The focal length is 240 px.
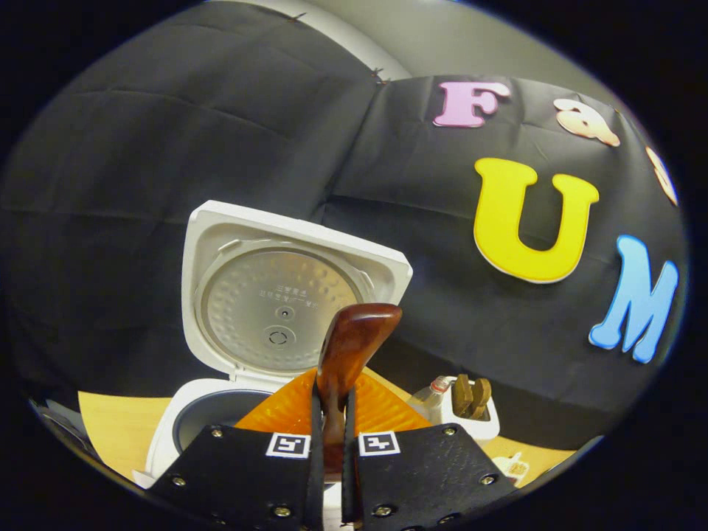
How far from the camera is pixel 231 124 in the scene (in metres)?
0.65

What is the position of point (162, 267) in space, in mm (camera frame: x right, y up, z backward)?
(-683, -5, -653)

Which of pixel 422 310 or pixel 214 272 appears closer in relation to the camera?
pixel 214 272

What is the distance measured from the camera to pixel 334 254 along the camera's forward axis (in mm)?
242

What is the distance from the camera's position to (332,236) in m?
0.24

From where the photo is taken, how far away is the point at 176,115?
480 millimetres

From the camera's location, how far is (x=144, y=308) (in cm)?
60.9

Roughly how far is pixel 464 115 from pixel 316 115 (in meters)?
0.59

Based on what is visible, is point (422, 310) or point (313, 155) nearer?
point (422, 310)

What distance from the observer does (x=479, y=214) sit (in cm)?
56.0

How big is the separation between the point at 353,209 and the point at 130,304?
901mm

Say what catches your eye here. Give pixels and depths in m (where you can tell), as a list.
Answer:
- chopstick holder (461,405)
- wooden spoon (349,349): 0.090 m

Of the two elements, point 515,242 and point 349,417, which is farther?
point 515,242

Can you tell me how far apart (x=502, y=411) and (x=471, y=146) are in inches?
34.59

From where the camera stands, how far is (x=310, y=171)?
2.772ft

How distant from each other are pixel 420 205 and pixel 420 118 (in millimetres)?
400

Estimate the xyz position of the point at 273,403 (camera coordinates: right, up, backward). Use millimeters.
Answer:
(-36, -73, -89)

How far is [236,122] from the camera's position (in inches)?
25.99
